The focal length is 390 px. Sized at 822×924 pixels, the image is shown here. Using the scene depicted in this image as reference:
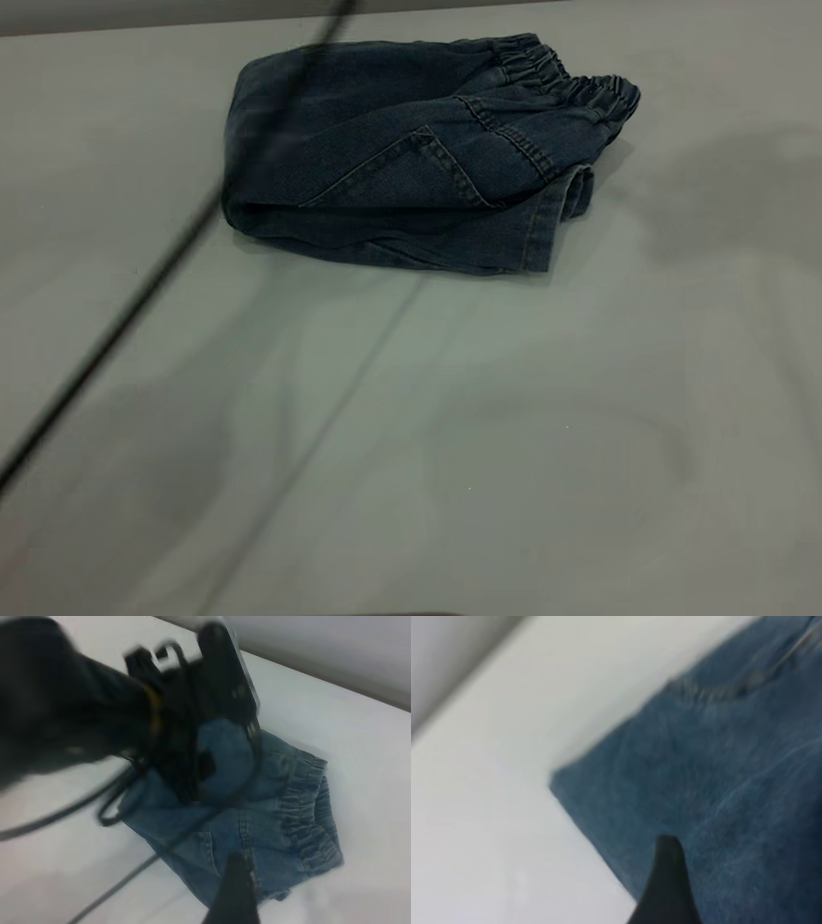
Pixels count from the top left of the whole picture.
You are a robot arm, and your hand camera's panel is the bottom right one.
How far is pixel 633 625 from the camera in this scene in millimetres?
362

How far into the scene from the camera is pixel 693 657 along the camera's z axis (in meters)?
0.342

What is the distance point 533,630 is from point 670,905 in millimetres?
364

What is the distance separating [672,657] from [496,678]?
0.587 ft

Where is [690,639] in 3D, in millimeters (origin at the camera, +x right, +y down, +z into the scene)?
(60, -117, 344)

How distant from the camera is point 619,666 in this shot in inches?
14.27

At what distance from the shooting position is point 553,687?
1.250 feet

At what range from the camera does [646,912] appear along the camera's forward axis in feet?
0.272

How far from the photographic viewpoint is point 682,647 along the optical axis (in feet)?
1.134

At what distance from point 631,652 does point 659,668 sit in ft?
0.103

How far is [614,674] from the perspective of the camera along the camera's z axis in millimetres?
364

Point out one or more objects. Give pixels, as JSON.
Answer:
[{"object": "denim", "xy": [719, 776]}]

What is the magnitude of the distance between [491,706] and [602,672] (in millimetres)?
120

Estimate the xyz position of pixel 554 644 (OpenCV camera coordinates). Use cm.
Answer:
(-6.5, -12.6, 38.5)

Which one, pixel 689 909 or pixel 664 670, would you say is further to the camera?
pixel 664 670

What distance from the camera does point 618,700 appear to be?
1.178 feet

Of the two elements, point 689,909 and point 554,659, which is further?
point 554,659
